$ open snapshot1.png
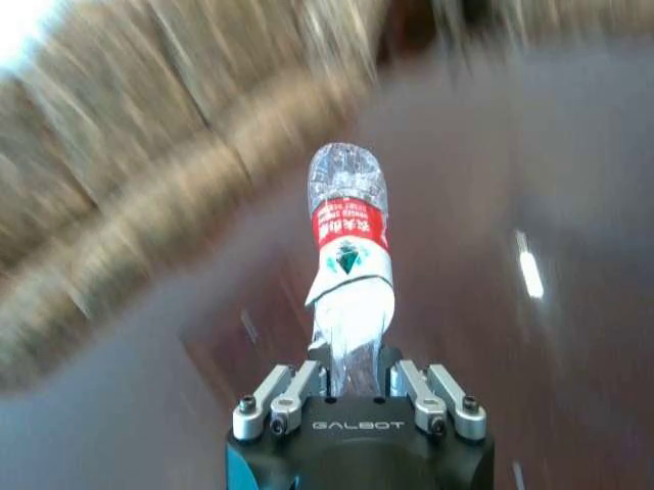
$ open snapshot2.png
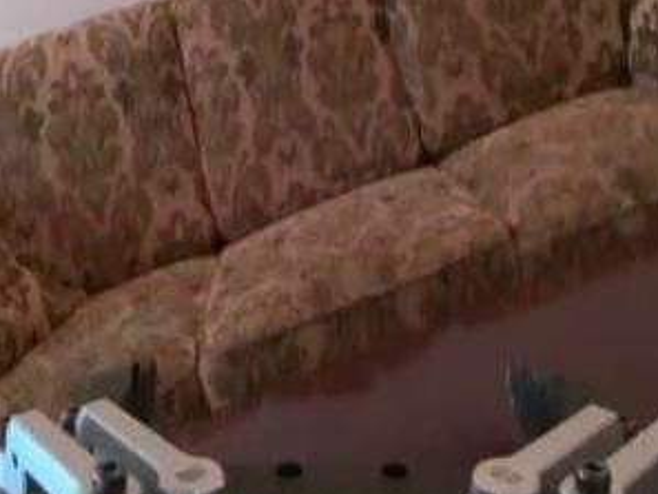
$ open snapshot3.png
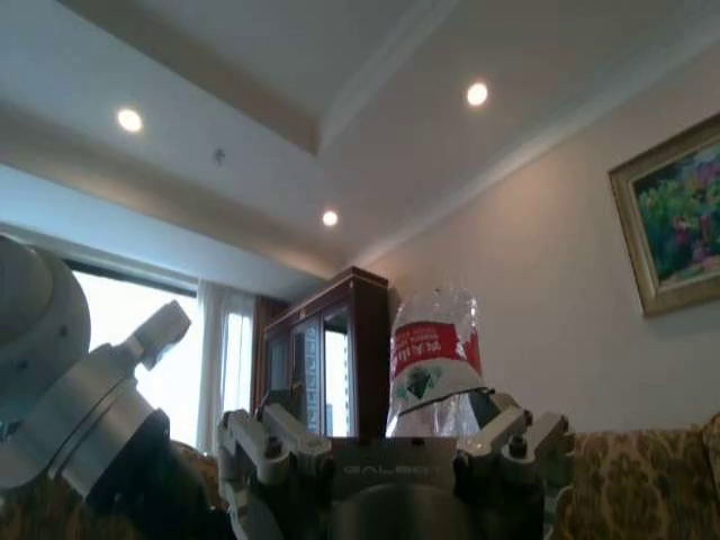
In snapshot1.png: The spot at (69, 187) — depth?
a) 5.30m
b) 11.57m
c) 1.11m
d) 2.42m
c
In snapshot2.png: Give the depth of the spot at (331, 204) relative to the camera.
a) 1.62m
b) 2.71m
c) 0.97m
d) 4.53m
a
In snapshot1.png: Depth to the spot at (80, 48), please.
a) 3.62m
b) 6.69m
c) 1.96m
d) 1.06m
d
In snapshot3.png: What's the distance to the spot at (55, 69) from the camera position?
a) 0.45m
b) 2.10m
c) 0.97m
b
